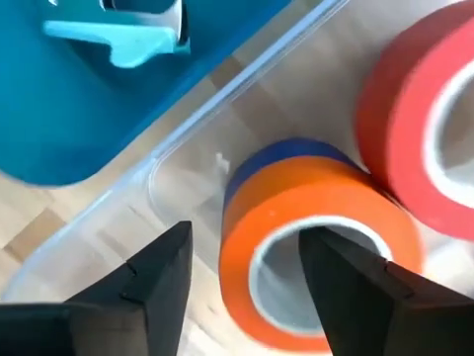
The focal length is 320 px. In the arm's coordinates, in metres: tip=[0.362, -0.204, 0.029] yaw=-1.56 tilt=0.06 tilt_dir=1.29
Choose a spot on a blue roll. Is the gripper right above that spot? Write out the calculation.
Blue roll: pixel (278, 152)
Spot straight below the gripper: (251, 231)
Offset right in the picture ≈ 0.009 m
Offset up in the picture ≈ 0.024 m
Picture right, in the arm's axes = (cos(yaw), sin(yaw)) = (cos(-1.56), sin(-1.56)) = (0.011, -1.000)
Picture up, in the arm's axes = (-sin(yaw), cos(yaw)) = (1.000, 0.011)
Move = offset right × picture right + offset up × picture up = 0.009 × (0.011, -1.000) + 0.024 × (1.000, 0.011) = (0.024, -0.009) m
Target = tip + move = (0.362, -0.204) + (0.024, -0.009) = (0.386, -0.213) m
Distance to move = √(0.024² + (-0.009)²) = 0.026 m
Lined up (within 0.02 m)? 0.026 ≥ 0.02, so no
